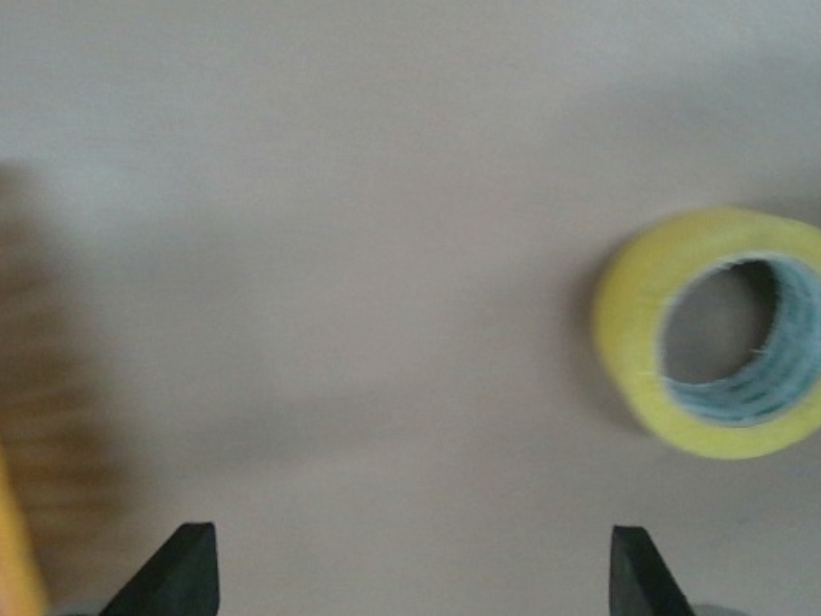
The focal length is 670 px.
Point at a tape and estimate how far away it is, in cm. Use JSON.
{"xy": [751, 413], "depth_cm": 30.7}
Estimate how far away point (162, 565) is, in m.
0.129
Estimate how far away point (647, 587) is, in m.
0.122
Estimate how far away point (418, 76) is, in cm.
30.0
